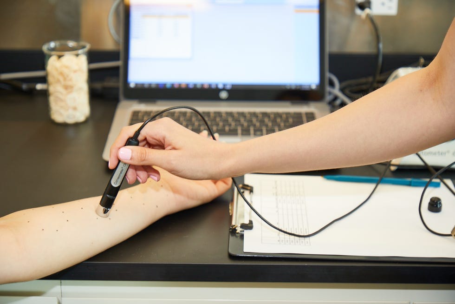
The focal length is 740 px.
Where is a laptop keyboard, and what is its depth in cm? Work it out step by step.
Pixel: (232, 121)
Edge pixels: (129, 120), (313, 120)
Size in the image = 313 - 129 = 184 px
True size: about 27.6 cm
Distance from the camera = focal length * true size / size in the image = 740 * 27.6 / 184 = 111.0 cm
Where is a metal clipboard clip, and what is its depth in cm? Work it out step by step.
Pixel: (239, 210)
Edge pixels: (238, 233), (243, 184)
Size in the image = sqrt((243 - 238)^2 + (233 - 184)^2) = 49 px
True size: about 6.0 cm
Distance from the camera = focal length * true size / size in the image = 740 * 6.0 / 49 = 90.6 cm
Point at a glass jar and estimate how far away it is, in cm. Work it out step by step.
Pixel: (68, 80)
Edge pixels: (65, 40), (70, 123)
Size in the image = sqrt((70 - 65)^2 + (123 - 40)^2) = 83 px
True size: about 12.5 cm
Distance from the camera = focal length * true size / size in the image = 740 * 12.5 / 83 = 111.4 cm
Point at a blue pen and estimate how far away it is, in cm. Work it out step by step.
Pixel: (383, 181)
Edge pixels: (323, 176), (440, 184)
Size in the image = sqrt((440 - 323)^2 + (184 - 176)^2) = 117 px
True size: about 15.4 cm
Distance from the camera = focal length * true size / size in the image = 740 * 15.4 / 117 = 97.4 cm
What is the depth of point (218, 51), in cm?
115.0
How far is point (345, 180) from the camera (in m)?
0.979
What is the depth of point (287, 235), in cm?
86.2
